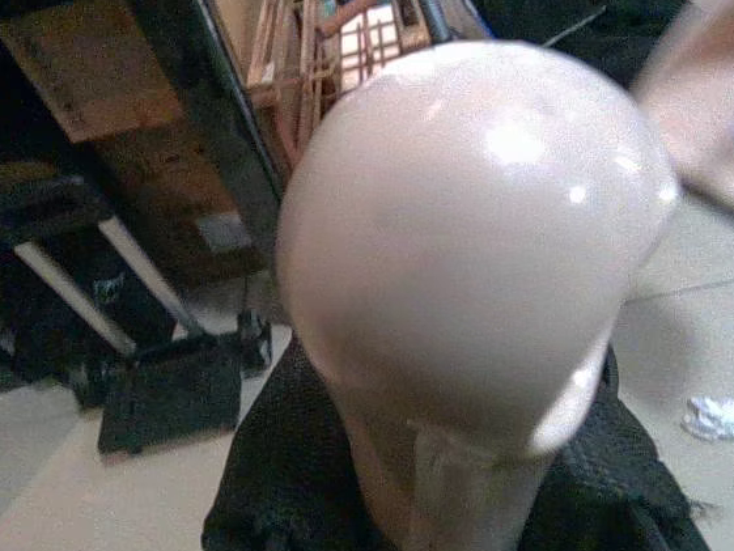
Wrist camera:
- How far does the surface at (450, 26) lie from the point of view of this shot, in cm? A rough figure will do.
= 90
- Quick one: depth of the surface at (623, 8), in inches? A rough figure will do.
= 36
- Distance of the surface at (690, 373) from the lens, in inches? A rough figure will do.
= 31
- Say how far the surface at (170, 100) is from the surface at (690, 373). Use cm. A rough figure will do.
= 86
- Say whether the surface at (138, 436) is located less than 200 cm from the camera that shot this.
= yep
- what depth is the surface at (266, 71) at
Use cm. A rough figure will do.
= 73
